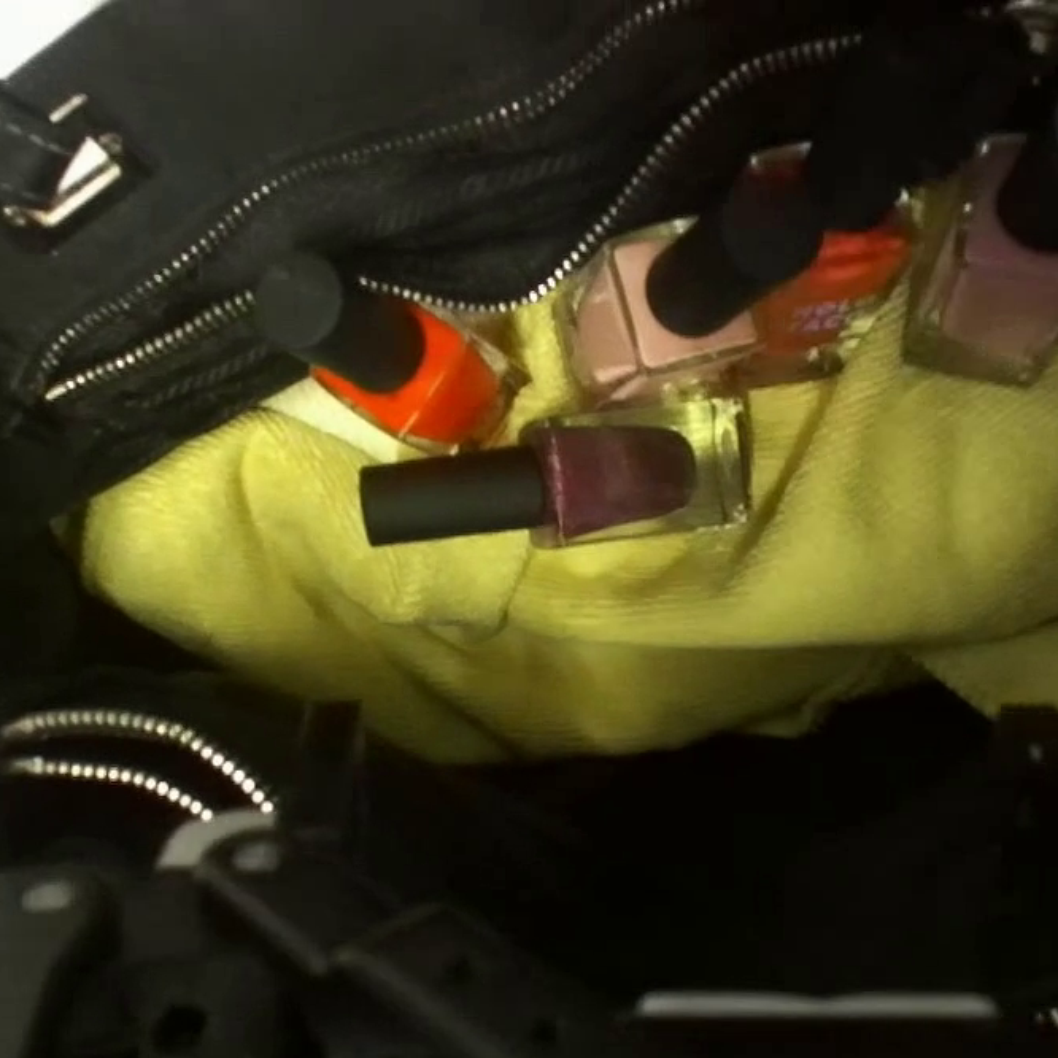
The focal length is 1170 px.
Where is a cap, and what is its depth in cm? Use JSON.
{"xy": [345, 328], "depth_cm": 18.6}
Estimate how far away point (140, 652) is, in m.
0.27
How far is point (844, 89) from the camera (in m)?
0.18
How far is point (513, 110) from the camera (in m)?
0.18
